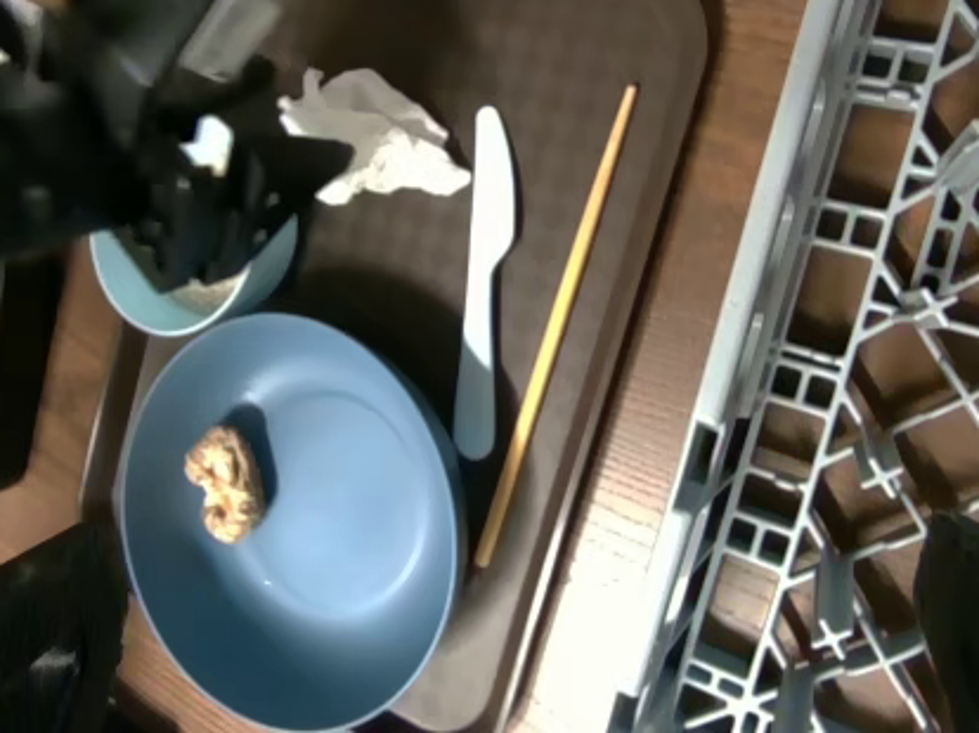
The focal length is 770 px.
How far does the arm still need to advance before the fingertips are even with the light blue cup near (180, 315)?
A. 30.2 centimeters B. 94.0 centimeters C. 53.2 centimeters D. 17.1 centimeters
A
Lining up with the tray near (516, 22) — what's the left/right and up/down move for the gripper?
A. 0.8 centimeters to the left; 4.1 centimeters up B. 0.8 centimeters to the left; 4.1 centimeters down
A
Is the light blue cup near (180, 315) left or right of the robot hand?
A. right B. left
B
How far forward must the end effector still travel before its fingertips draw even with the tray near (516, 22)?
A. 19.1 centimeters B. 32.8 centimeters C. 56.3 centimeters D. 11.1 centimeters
B
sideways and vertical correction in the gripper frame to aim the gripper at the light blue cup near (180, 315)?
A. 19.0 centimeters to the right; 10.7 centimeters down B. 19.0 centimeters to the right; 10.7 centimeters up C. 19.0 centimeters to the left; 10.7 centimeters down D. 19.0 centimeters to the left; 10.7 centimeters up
C
